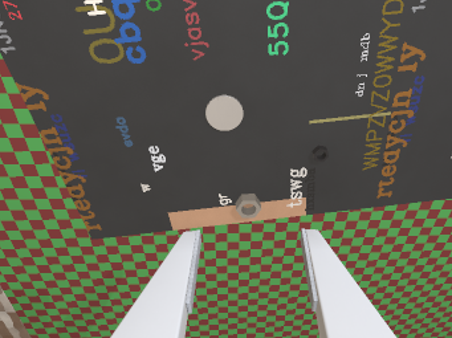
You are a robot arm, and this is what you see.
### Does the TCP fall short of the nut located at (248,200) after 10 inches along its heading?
Nope.

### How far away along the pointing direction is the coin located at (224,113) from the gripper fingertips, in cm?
10.7 centimeters.

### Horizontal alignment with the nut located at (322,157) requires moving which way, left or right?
Right.

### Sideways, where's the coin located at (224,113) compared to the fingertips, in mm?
15 millimeters to the left.

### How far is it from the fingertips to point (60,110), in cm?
15.2 centimeters.

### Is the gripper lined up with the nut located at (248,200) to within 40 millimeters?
Nope.

